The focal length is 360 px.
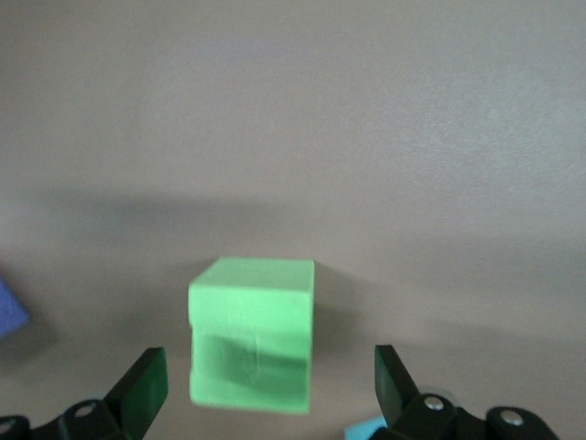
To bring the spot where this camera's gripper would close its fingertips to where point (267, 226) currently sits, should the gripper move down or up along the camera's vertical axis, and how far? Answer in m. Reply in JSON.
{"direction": "up", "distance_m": 0.056}

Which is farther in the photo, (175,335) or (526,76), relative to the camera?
(175,335)

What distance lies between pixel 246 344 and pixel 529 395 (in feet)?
0.596

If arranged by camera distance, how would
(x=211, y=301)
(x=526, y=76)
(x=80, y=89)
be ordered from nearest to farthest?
(x=211, y=301), (x=526, y=76), (x=80, y=89)

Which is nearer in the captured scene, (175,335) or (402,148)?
(402,148)

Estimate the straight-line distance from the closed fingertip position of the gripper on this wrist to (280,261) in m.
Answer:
0.062

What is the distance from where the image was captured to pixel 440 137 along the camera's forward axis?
0.203 metres

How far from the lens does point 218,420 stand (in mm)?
235

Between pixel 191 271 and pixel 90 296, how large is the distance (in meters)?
0.078

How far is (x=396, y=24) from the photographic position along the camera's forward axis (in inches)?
7.74

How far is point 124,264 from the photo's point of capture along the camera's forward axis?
0.229 metres

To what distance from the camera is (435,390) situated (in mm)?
222

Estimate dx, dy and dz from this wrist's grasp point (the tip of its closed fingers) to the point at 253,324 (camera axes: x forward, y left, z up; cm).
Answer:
(0.2, 0.9, 1.2)

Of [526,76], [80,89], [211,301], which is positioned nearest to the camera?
[211,301]

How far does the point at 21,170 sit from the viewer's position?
233 mm

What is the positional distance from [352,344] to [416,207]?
0.094 meters

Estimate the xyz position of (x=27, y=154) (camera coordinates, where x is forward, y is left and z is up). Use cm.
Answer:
(23.1, 17.6, 4.4)

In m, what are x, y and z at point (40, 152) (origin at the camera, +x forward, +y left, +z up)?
(0.229, 0.166, 0.045)

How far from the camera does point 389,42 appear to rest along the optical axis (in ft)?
0.650

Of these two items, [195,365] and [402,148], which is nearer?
[195,365]

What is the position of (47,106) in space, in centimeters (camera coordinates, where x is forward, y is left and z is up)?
(22.4, 15.9, 7.3)

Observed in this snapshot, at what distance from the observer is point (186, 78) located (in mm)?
207

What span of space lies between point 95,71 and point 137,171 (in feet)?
0.218

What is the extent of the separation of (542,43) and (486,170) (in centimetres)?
7.2

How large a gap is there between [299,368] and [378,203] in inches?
4.04

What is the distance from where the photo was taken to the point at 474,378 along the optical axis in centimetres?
21.9

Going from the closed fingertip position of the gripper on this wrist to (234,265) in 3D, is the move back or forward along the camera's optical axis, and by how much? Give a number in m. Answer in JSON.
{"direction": "forward", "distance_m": 0.038}
